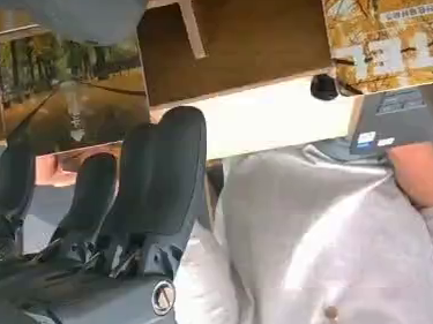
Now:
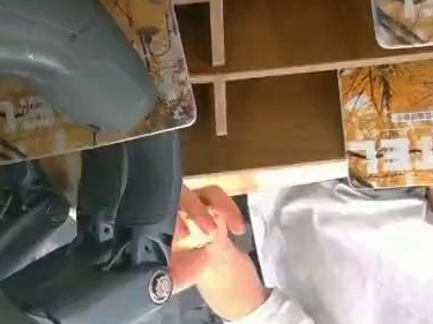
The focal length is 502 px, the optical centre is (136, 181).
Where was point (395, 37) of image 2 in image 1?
out of view
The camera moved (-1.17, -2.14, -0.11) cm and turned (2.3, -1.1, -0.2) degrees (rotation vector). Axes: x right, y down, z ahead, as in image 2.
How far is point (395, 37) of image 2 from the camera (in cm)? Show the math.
Match in image 1: out of view, so can't triangulate
Depth ~ 11.8 cm
